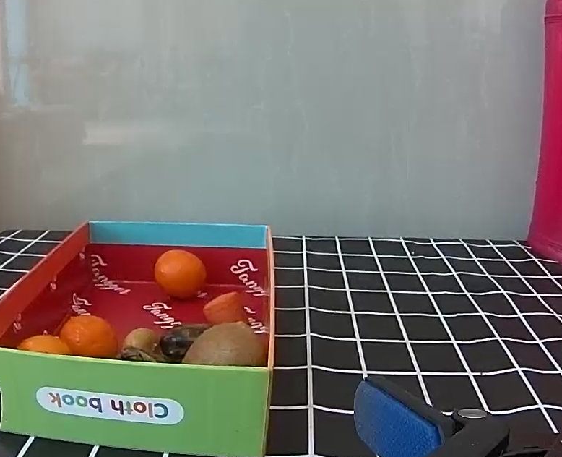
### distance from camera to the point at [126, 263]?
Approximately 48.2 cm.

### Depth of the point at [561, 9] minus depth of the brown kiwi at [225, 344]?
Approximately 25.5 cm.

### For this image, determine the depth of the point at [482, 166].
Approximately 66.4 cm.

